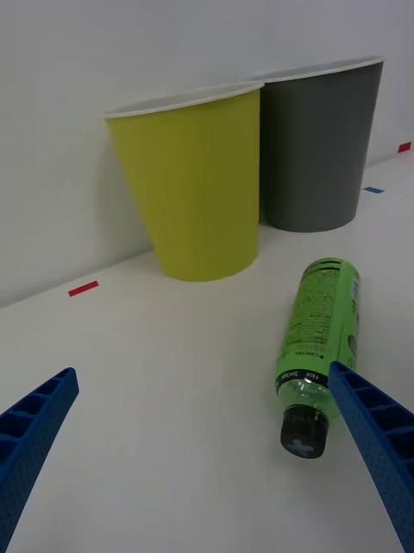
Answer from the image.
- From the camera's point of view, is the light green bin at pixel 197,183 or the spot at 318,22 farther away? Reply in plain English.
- In this photo, of the spot at 318,22 and the light green bin at pixel 197,183, the more distant one is the spot at 318,22.
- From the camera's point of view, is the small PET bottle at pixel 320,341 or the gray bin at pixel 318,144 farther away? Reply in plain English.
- In this photo, of the gray bin at pixel 318,144 and the small PET bottle at pixel 320,341, the more distant one is the gray bin.
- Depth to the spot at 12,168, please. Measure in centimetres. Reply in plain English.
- The spot at 12,168 lies at roughly 46.0 centimetres from the camera.
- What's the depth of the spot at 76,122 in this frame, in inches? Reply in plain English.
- From the viewpoint of this photo, the spot at 76,122 is 18.6 inches away.
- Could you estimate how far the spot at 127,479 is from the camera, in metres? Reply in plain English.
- In this image, the depth of the spot at 127,479 is roughly 0.256 metres.
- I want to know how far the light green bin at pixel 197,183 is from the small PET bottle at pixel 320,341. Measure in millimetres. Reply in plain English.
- distance from the light green bin at pixel 197,183 to the small PET bottle at pixel 320,341 is roughly 228 millimetres
